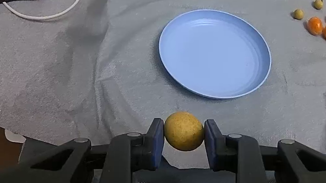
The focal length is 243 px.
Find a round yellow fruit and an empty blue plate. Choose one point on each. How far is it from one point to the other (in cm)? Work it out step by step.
Round yellow fruit: pixel (184, 131), depth: about 13.3 cm
Empty blue plate: pixel (214, 54), depth: about 43.7 cm
Difference across the image: about 7.9 cm
Depth difference = 43.7 - 13.3 = 30.4 cm
Distance = sqrt(difference across the image^2 + depth difference^2) = sqrt(7.9^2 + 30.4^2) = 31.4 cm
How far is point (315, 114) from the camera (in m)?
0.378
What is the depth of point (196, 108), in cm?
37.4
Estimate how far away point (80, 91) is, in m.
0.308
